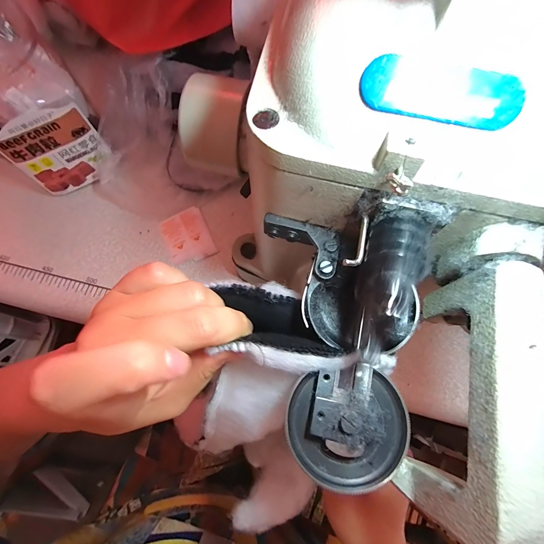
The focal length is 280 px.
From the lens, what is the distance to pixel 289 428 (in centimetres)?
13.3

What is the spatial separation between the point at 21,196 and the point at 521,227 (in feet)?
1.522

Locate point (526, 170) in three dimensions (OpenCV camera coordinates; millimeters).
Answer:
(90, -36, 100)

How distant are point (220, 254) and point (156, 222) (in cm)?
8.3

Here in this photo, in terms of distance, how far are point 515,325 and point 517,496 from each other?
0.174 feet

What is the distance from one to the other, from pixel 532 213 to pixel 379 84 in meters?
0.074

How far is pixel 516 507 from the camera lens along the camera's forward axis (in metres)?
0.080

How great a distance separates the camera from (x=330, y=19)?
0.328 ft

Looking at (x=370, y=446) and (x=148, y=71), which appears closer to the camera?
(x=370, y=446)

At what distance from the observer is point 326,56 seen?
100mm

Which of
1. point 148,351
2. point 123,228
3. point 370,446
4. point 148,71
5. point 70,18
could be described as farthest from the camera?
point 70,18

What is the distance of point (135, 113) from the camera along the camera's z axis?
31.3 centimetres

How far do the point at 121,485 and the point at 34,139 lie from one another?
0.451 meters

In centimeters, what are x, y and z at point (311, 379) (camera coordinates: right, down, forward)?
(2.0, 5.5, 14.0)

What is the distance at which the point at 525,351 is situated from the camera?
0.311 feet

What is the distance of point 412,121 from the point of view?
3.78 inches

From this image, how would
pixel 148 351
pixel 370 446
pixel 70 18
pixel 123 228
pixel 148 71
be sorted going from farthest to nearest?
pixel 70 18, pixel 123 228, pixel 148 71, pixel 370 446, pixel 148 351

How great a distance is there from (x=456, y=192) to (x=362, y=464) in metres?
0.124

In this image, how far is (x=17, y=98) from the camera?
0.244 metres

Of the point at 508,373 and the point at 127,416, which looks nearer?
the point at 508,373

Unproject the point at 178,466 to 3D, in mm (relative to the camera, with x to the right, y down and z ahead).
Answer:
(-128, 267, 378)

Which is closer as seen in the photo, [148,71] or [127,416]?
[127,416]

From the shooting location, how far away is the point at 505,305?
4.04 inches
